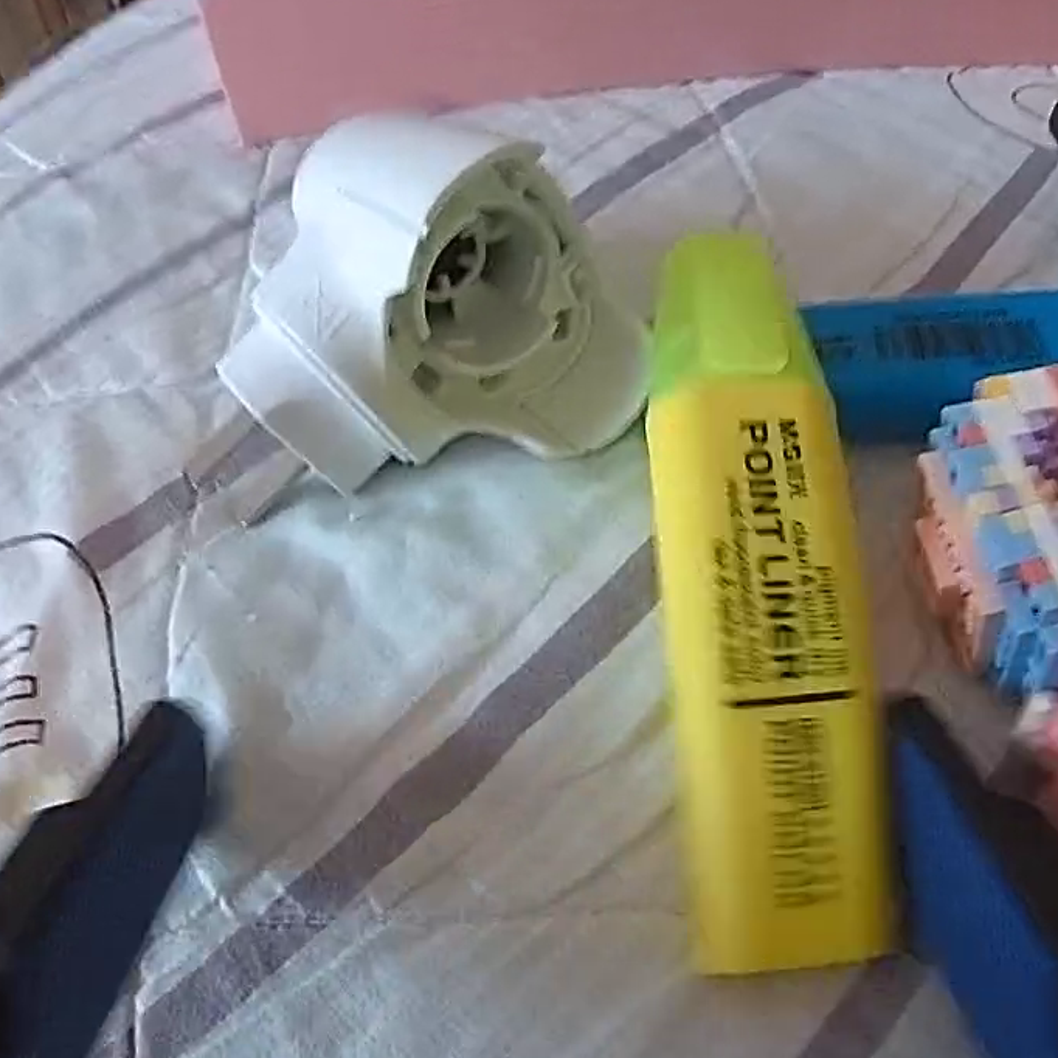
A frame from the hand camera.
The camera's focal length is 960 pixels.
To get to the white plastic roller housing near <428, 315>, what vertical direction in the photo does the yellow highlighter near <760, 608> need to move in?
Up.
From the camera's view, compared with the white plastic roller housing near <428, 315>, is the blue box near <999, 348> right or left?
Right.
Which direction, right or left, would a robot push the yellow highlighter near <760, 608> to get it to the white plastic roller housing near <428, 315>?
Left.
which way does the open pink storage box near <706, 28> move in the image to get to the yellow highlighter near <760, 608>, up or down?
Down.
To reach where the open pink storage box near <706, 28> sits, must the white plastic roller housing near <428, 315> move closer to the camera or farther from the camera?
Farther.
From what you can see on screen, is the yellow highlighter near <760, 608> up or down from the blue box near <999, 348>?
Down.
